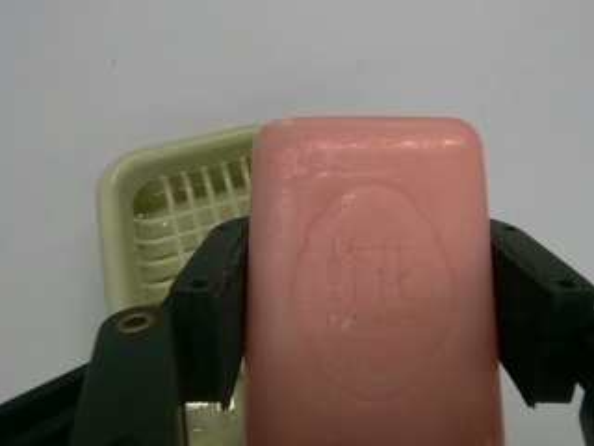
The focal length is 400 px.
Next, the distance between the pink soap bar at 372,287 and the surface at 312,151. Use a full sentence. The real-world distance between the pink soap bar at 372,287 and the surface at 312,151 is approximately 2.6 cm.
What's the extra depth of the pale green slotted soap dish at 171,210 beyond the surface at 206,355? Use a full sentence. The range offset of the pale green slotted soap dish at 171,210 beyond the surface at 206,355 is 11.0 cm.
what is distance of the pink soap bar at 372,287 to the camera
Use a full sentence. The pink soap bar at 372,287 is at a depth of 6.9 cm.
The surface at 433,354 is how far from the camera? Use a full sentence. The range from the camera to the surface at 433,354 is 6.7 cm.
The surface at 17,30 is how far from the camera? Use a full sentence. The surface at 17,30 lies at roughly 24.6 cm from the camera.
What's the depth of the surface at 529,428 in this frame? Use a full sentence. The estimated depth of the surface at 529,428 from the camera is 15.3 cm.
